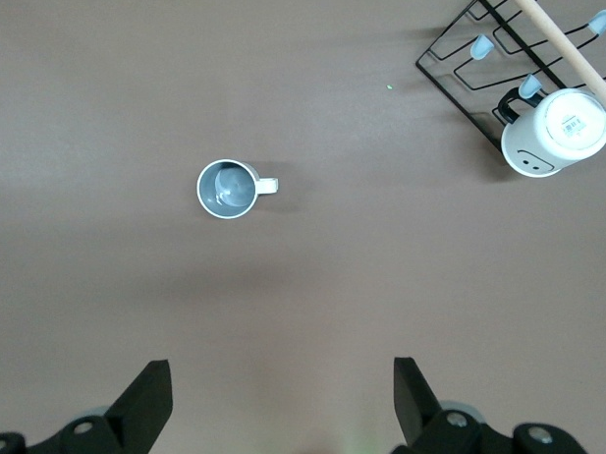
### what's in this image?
A top-down view of a plain greyish-beige surface with two mugs, one upright and one hung on a black wire rack, and black robot parts at the bottom edge.

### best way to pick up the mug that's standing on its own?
Close the gripper on its handle, which points to the right, and lift straight up.

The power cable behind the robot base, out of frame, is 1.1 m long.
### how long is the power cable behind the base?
The power cable is 1.1 m long.

### Of the white cup at 558,134 and the point at 515,329, which sits deeper in the scene?
the point at 515,329

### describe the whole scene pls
A small white mug with a bluish-grey inside stands open side up on a bare greyish-beige surface. At the top right, a white mug with a black handle and a simple face drawn on it is on a black wire rack with pale blue tips and a light wooden bar. Two black gripper parts come in from the bottom corners.

